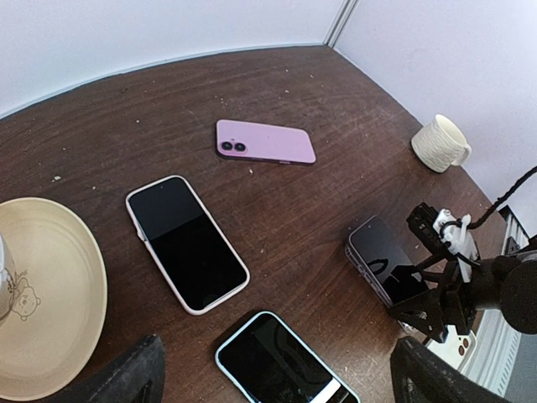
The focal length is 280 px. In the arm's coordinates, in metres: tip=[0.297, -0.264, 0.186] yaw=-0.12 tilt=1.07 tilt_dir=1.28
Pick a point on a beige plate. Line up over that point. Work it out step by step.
Beige plate: at (51, 329)
Going straight down, the gripper lands at: (222, 372)
Gap right in the picture ~ -0.167 m
Gap up in the picture ~ 0.007 m
Picture right, in the arm's axes = (cos(yaw), sin(yaw)) = (cos(-0.12), sin(-0.12)) = (0.993, -0.120)
Picture up, in the arm's axes = (-sin(yaw), cos(yaw)) = (0.120, 0.993)
Move = gap right * picture right + gap up * picture up = -0.167 * (0.993, -0.120) + 0.007 * (0.120, 0.993) = (-0.165, 0.027) m
New position = tip + move = (0.297, -0.264) + (-0.165, 0.027) = (0.132, -0.237) m
Length of the move = sqrt((-0.165)**2 + 0.027**2) = 0.167 m
Lined up already (within 0.02 m)? 0.167 >= 0.02, so no
